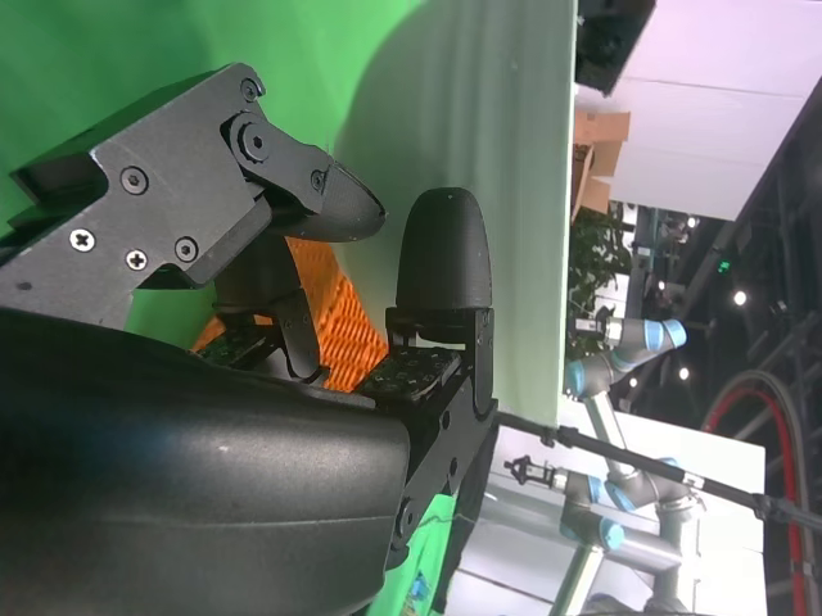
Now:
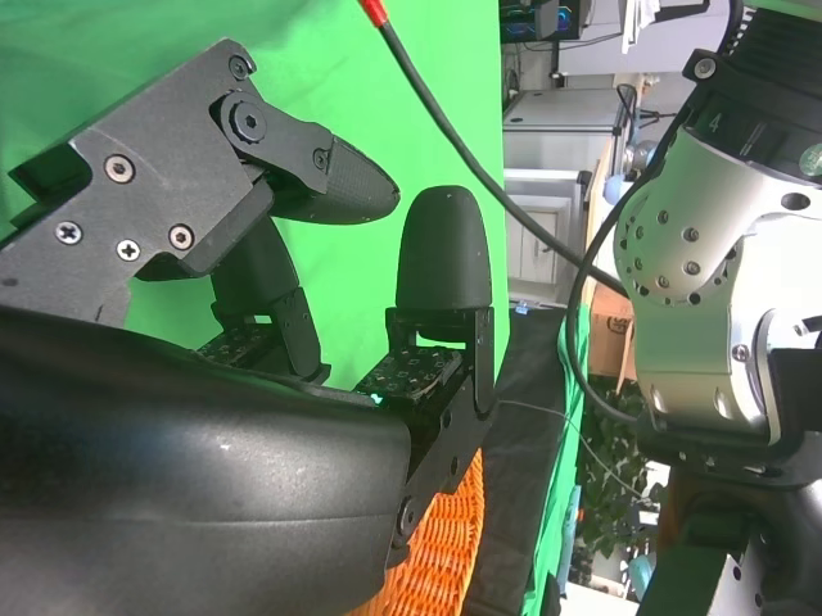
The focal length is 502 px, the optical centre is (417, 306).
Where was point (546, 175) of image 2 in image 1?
out of view
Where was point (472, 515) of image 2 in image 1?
hidden
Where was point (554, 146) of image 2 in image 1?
out of view
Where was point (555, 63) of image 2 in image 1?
out of view
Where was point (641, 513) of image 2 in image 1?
[578, 322]
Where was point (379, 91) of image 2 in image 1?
out of view
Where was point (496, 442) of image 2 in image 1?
hidden
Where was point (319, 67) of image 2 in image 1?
out of view
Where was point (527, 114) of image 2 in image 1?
out of view
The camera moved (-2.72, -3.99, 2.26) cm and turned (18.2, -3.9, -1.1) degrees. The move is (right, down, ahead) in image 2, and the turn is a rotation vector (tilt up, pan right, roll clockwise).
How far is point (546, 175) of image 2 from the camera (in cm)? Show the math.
Match in image 1: out of view, so can't triangulate
Depth ≈ 218.0 cm
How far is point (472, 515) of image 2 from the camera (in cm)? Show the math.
Match in image 1: hidden, so can't triangulate
Depth ≈ 44.4 cm
